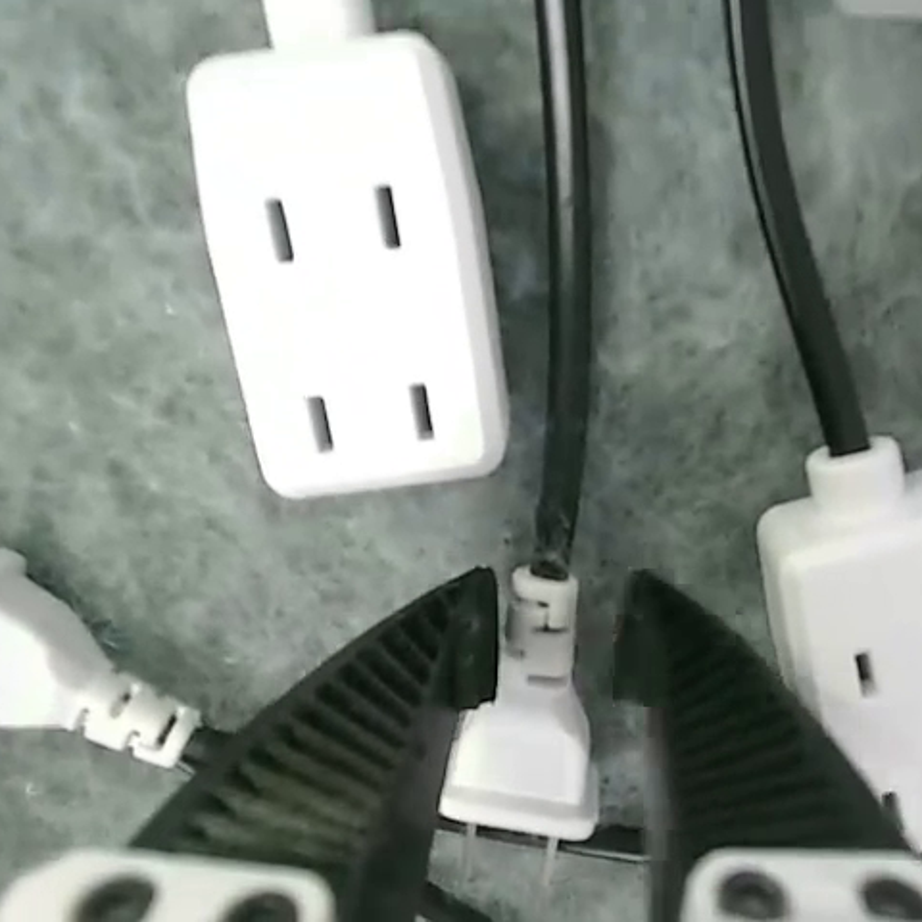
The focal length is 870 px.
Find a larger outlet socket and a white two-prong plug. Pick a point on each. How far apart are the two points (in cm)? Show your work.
Larger outlet socket: at (350, 260), depth: about 10.4 cm
White two-prong plug: at (517, 738), depth: about 12.3 cm
Gap in the image plane: about 6.6 cm
Depth gap = 12.3 - 10.4 = 1.9 cm
Distance = sqrt(gap in the image plane^2 + depth gap^2) = sqrt(6.6^2 + 1.9^2) = 6.9 cm
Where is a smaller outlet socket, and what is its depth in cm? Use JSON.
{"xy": [907, 644], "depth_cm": 11.5}
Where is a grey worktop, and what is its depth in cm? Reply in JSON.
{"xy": [72, 327], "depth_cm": 12.6}
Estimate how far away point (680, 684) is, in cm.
10.3
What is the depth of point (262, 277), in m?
0.105
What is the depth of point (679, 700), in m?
0.101
